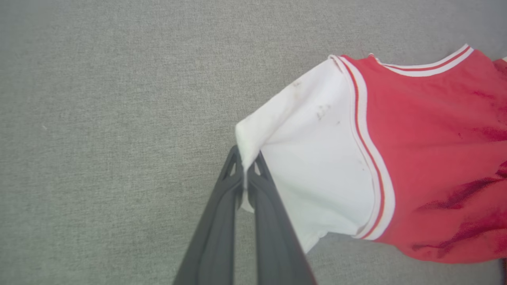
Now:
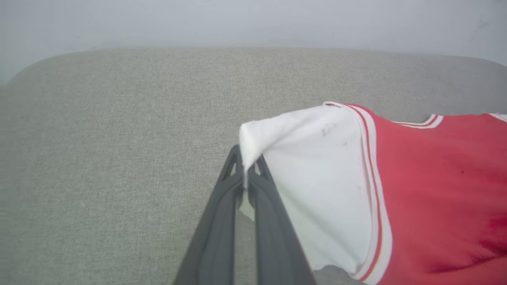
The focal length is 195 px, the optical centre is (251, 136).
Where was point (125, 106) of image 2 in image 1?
[84, 22]
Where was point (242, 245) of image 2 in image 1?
[222, 162]
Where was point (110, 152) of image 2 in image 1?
[71, 72]
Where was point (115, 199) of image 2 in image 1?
[80, 120]
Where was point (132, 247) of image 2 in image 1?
[103, 167]
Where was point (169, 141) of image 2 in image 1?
[137, 58]
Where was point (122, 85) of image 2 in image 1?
out of view
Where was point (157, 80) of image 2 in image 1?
out of view
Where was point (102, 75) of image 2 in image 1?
out of view
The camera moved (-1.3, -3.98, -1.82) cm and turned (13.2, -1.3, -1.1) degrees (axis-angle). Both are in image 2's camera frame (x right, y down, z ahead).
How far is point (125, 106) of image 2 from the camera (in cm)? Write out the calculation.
In image 1: (84, 22)
Lens distortion: too large to triangulate
Depth ~ 25.0 cm
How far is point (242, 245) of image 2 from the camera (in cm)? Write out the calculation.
In image 1: (222, 162)
Lens distortion: small
Without the rotation = (222, 162) rotated by (-13.2, 1.3, 1.1) degrees = (224, 209)
Shift in y = 209 - 245 = -36 px
Pixels from centre = 209 - 136 = 73 px
Depth = (focal length * move down - pixels from centre * move ahead) / shift = (195 * (-3.98) - 73 * (-1.82)) / (-36) = (-776.1 - (-132.86)) / (-36) = -643.24 / (-36) = 17.9 cm
